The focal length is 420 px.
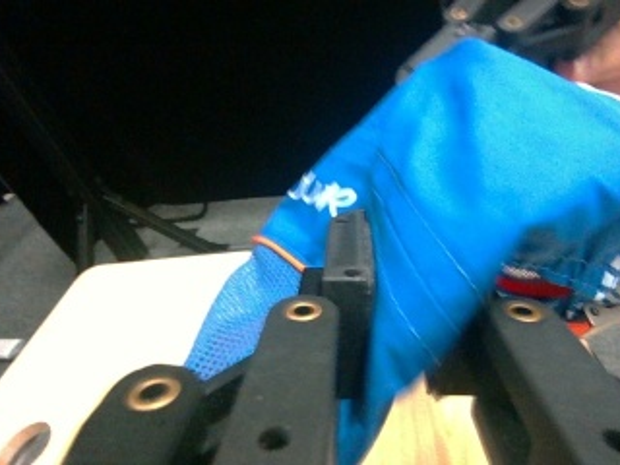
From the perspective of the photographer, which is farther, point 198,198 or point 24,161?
point 198,198

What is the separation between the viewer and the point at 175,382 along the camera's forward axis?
63mm

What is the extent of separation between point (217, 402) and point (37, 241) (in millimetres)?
2224

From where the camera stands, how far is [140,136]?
139.6 cm

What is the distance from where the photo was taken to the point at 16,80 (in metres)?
1.173

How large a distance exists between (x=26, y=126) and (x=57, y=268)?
70.0 cm

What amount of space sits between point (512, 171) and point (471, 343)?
3.7 centimetres

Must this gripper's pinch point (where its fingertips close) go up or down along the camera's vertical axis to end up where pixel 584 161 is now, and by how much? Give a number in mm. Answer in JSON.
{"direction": "up", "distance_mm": 21}

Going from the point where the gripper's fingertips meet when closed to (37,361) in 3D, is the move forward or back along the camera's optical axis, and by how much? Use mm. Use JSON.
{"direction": "forward", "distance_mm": 382}

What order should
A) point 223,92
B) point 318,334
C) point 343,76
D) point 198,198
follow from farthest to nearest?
point 198,198 → point 223,92 → point 343,76 → point 318,334

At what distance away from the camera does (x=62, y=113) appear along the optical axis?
137.8cm

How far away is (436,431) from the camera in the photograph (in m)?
0.321

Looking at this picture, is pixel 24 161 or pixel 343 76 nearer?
pixel 343 76

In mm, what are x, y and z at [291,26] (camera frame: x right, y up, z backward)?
(-46, 541, -1104)

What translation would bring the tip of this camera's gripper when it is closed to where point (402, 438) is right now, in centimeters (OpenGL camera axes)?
(5.2, -15.6, -21.4)

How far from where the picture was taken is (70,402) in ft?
1.439

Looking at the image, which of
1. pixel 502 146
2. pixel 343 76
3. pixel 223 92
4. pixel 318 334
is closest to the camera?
pixel 318 334

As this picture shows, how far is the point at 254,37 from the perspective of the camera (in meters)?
1.139

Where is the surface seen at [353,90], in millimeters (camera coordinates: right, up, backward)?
(125, 402, -1178)

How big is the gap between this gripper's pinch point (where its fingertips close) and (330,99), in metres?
1.161

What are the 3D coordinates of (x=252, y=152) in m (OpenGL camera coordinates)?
(-0.179, 0.258, -1.369)

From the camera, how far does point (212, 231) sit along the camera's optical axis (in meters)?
1.577

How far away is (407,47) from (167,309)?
917mm

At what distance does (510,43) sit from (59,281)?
186.0 cm

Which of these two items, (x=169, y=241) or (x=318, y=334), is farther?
(x=169, y=241)

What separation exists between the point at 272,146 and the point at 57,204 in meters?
0.702

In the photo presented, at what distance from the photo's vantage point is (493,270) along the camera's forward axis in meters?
0.075
